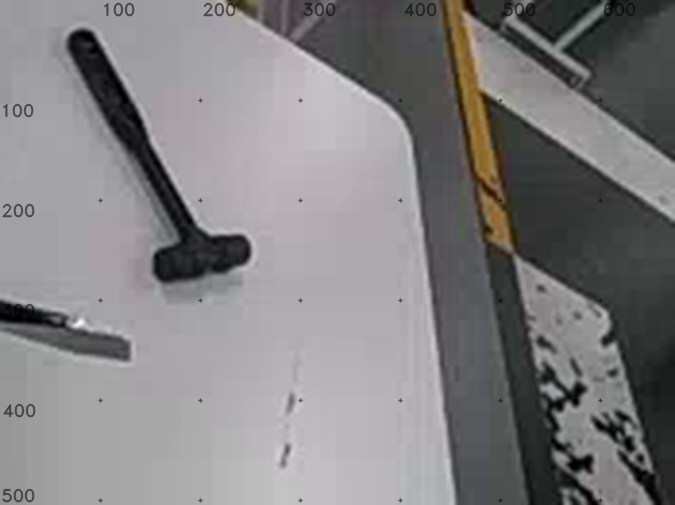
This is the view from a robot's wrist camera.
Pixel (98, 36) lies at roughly 2.0 ft from the camera.
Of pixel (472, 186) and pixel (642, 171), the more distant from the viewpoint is pixel (642, 171).
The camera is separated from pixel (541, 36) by 12.5 ft.
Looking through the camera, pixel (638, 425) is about 7.9 ft away.
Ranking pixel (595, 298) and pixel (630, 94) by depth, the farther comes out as pixel (630, 94).
